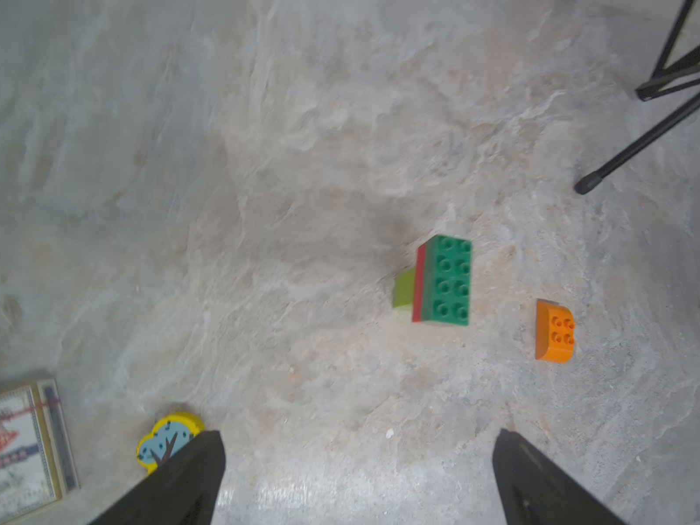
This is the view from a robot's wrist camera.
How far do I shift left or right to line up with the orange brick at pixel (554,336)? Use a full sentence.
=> The left-right offset of the orange brick at pixel (554,336) with respect to the end effector is 20.5 centimeters right.
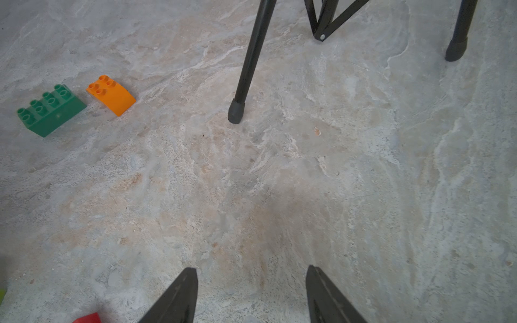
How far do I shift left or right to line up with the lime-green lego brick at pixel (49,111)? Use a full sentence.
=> The left-right offset of the lime-green lego brick at pixel (49,111) with respect to the end effector is 25.9 centimeters left.
